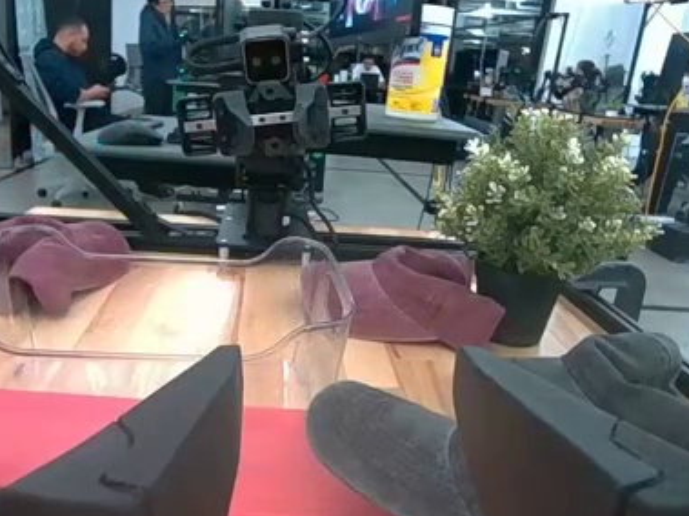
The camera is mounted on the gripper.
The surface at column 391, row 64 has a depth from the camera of 1.16 m.
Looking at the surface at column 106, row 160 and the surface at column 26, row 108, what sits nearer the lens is the surface at column 26, row 108.
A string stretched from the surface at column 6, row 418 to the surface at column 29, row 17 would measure 4.52 m.
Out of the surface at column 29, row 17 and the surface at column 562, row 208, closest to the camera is the surface at column 562, row 208.
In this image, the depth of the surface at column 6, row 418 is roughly 0.29 m.
